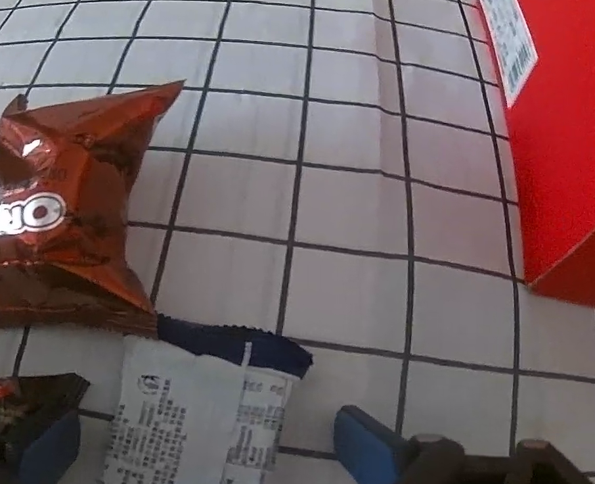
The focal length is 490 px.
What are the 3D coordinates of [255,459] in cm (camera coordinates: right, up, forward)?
(-1.1, -6.2, 12.9)

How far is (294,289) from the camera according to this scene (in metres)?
0.18

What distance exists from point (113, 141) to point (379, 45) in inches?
6.42

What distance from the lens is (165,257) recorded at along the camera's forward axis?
0.18 meters

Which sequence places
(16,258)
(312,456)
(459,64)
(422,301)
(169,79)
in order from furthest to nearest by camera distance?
(459,64), (169,79), (422,301), (312,456), (16,258)

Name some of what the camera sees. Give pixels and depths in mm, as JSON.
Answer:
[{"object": "dark crumpled wrapper", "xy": [2, 411], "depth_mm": 113}, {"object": "red box", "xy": [580, 116], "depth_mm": 157}, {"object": "brown Oreo bag", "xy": [68, 221], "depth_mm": 135}]

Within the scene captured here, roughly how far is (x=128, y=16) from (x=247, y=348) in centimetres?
20.7

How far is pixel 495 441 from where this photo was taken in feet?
0.53

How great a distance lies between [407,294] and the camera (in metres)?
0.18

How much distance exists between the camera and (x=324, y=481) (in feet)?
0.49

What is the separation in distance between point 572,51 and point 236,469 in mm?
193

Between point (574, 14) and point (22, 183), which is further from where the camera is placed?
point (574, 14)

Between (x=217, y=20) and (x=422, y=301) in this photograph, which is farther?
(x=217, y=20)

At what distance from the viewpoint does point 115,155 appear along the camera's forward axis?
0.15 meters

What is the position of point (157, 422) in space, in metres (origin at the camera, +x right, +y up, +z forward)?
(-0.042, -0.055, 0.137)

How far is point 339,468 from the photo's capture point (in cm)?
15.2

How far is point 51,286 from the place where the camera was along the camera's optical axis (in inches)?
5.49

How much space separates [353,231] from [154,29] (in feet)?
0.52
